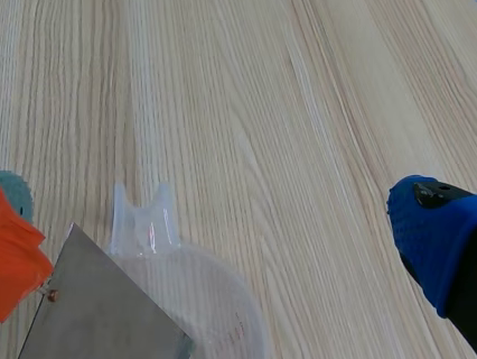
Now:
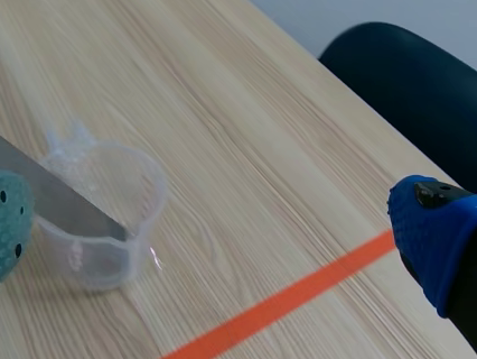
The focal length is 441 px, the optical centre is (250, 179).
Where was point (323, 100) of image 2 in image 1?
out of view
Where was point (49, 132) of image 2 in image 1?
[143, 142]
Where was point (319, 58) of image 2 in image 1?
out of view
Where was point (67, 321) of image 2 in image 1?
out of view
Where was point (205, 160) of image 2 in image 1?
[340, 249]
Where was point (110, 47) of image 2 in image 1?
[263, 26]
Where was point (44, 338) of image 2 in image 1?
out of view
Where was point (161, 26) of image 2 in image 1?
[340, 8]
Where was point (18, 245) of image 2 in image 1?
on the gripper
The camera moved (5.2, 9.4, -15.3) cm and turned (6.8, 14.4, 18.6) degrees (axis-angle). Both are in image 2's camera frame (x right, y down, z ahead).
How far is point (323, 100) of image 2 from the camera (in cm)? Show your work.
In image 1: out of view, so can't triangulate
Depth ≈ 57.7 cm
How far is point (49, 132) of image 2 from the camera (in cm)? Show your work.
In image 1: (143, 142)
Lens distortion: small
With the camera's turn undone = (143, 142) rotated by (-6.8, -14.4, -18.6) degrees = (18, 252)
Disparity in y = 252 − 132 = 120 px
Pixels from centre = 252 − 179 = 73 px
Depth = (focal length × move down − pixels from centre × move ahead) ÷ disparity = (441 × 9.4 − 73 × (-15.3)) ÷ 120 = (4145.4 − (-1116.9)) ÷ 120 = 5262.3 ÷ 120 = 43.9 cm
